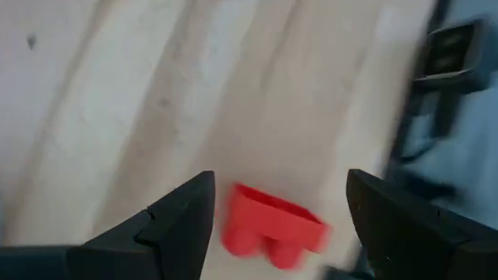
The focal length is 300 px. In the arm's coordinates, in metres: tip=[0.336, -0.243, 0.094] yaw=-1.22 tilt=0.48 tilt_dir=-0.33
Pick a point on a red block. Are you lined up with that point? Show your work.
Red block: at (270, 225)
Spot straight below the gripper: (221, 158)
Gap right in the picture ~ 0.021 m
Gap up in the picture ~ -0.035 m
Picture right, in the arm's axes = (cos(yaw), sin(yaw)) = (cos(-1.22), sin(-1.22)) = (0.344, -0.939)
Picture up, in the arm's axes = (-sin(yaw), cos(yaw)) = (0.939, 0.344)
Move = gap right * picture right + gap up * picture up = 0.021 * (0.344, -0.939) + (-0.035) * (0.939, 0.344) = (-0.026, -0.032) m
New position = tip + move = (0.336, -0.243) + (-0.026, -0.032) = (0.310, -0.275) m
Distance to move = sqrt((-0.026)**2 + (-0.032)**2) = 0.041 m
Lined up (within 0.02 m)? 0.041 >= 0.02, so no
